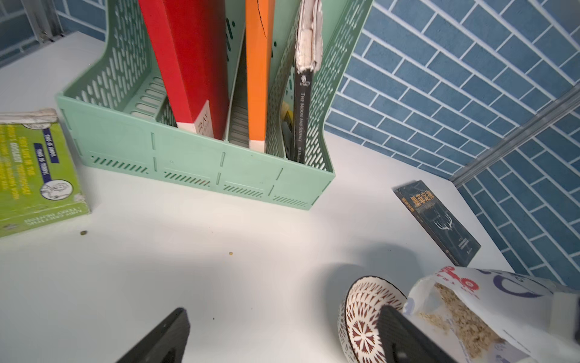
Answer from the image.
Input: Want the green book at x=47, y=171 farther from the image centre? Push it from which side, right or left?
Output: Right
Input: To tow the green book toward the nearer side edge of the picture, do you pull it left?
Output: Yes
